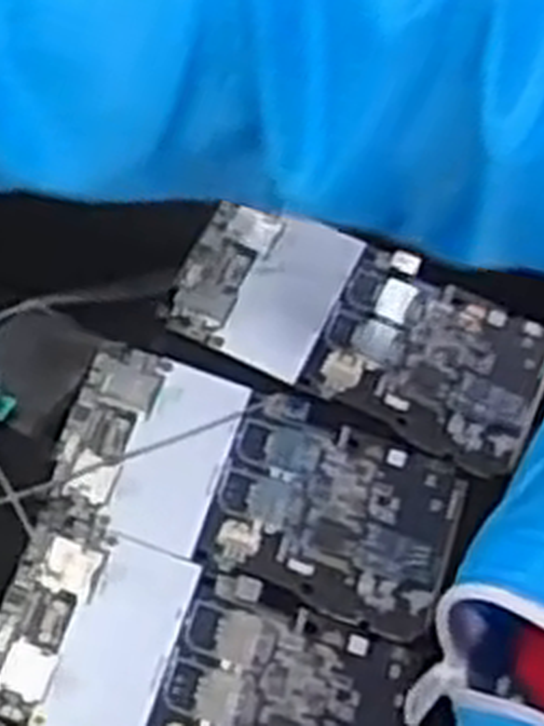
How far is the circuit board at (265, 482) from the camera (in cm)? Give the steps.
Endpoints: (73, 408), (446, 562)
Physical size ≈ 13.3 cm
Size in the image = √((446 − 73)² + (562 − 408)²) = 404 px
Focal length ≈ 1310 px
Depth = focal length × physical size ÷ size in the image = 1310 × 13.3 ÷ 404 = 43.1 cm
